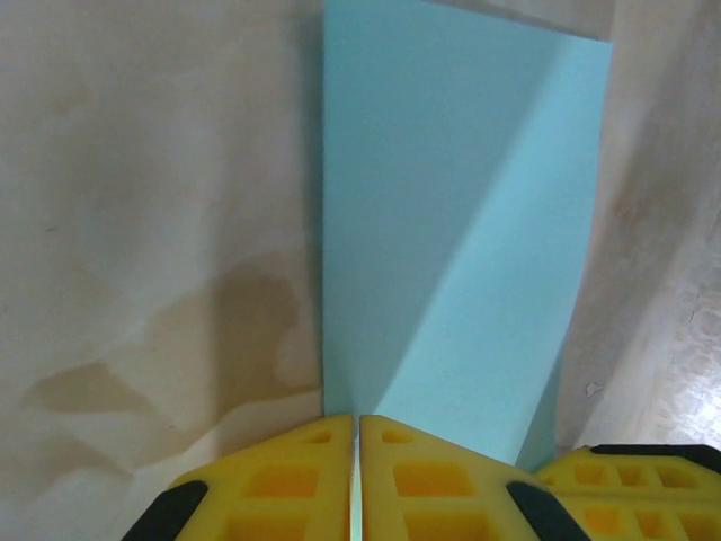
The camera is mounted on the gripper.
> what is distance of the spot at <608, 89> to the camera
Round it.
13 centimetres
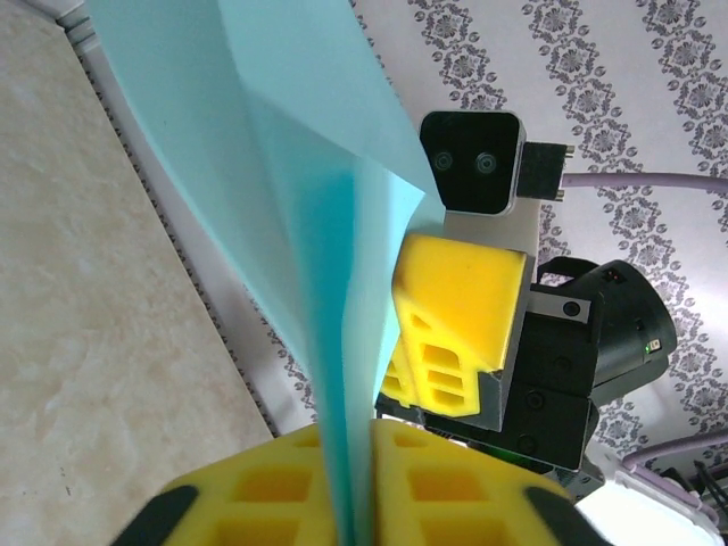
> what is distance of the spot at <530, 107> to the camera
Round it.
61 centimetres
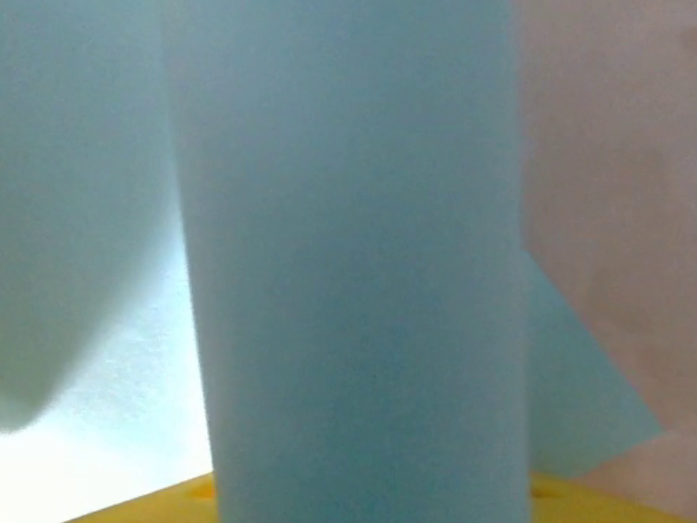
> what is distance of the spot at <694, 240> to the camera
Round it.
7 centimetres
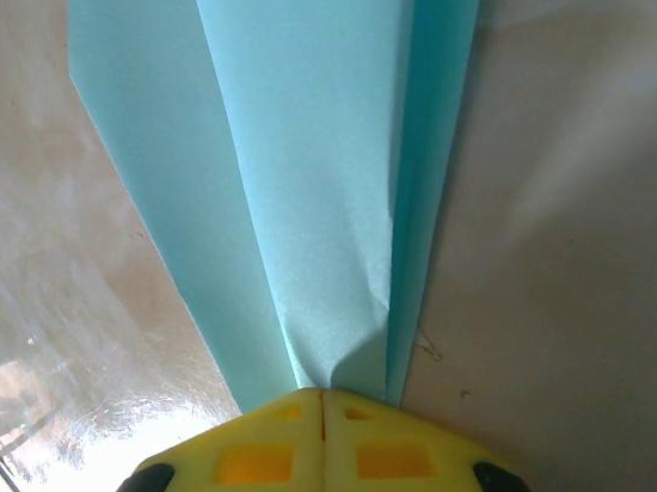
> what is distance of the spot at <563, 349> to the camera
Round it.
6 centimetres
